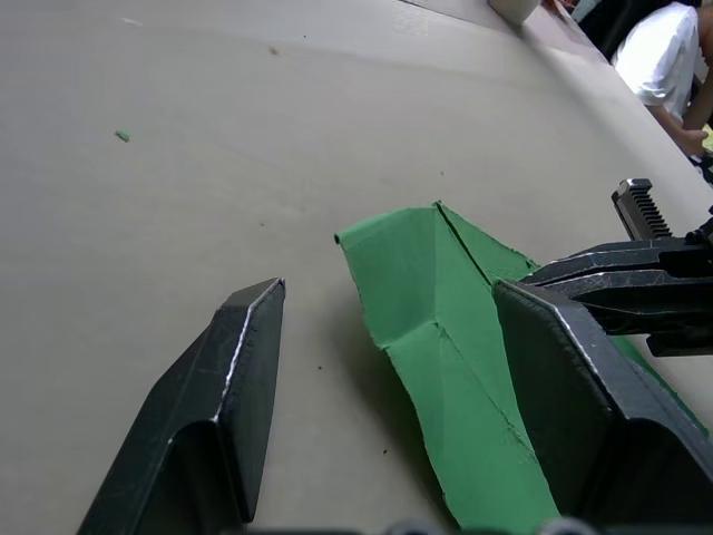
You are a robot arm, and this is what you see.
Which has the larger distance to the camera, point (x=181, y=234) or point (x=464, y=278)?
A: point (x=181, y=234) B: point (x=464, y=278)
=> B
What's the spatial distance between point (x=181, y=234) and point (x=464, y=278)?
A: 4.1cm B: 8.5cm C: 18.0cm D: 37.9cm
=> B
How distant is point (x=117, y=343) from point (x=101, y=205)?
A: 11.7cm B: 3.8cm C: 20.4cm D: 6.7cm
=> B
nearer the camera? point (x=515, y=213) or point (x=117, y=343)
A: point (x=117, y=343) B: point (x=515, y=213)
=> A
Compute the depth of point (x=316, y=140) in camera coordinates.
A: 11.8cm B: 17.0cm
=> B
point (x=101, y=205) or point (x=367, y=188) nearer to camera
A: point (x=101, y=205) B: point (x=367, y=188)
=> A
